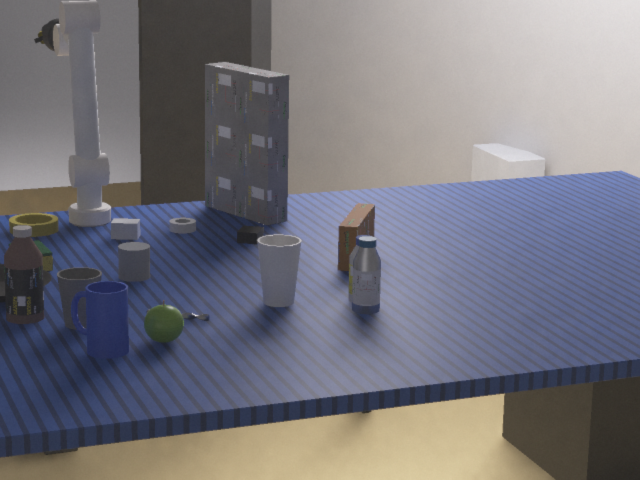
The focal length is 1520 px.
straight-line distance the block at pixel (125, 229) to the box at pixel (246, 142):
0.33 m
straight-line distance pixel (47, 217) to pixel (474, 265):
0.89 m
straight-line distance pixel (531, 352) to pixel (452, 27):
3.91 m
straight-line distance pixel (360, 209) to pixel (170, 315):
0.65 m
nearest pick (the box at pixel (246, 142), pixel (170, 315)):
pixel (170, 315)
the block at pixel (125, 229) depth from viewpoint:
3.05 m
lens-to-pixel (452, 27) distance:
6.21 m
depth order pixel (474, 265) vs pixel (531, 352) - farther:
pixel (474, 265)
